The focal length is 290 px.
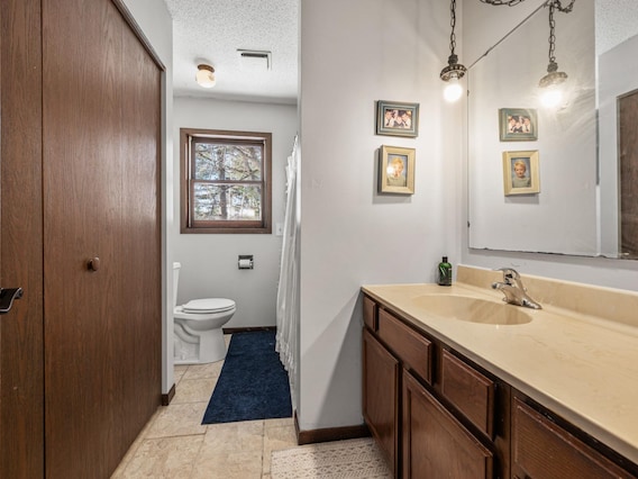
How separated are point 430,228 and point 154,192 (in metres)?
1.62

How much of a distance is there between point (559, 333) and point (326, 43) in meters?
1.60

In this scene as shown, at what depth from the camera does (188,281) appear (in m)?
2.96

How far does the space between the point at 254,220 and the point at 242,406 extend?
1.86 m

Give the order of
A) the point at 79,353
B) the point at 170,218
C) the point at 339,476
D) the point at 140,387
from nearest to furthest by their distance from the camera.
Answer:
the point at 79,353 → the point at 339,476 → the point at 140,387 → the point at 170,218

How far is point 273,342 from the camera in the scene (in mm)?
2823

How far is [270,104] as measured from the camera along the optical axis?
3.10 meters

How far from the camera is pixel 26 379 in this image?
0.85 m

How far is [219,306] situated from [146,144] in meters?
1.39

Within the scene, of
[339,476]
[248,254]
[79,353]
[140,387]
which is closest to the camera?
[79,353]

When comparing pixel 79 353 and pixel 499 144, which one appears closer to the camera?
pixel 79 353

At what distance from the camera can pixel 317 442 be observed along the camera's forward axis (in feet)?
4.94

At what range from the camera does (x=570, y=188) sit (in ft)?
3.66

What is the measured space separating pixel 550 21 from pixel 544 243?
35.1 inches

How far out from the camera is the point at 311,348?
1520 mm

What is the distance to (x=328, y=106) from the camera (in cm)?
152

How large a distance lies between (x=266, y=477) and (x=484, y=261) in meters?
1.46

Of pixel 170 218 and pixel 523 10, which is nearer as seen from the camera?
pixel 523 10

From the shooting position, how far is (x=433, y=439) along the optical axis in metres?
0.89

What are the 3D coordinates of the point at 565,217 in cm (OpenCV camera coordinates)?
(95, -9, 113)

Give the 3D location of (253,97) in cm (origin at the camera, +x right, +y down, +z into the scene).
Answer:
(-69, -148, 299)

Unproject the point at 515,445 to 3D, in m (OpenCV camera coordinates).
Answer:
(0.40, 0.42, 0.60)

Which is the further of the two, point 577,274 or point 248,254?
point 248,254
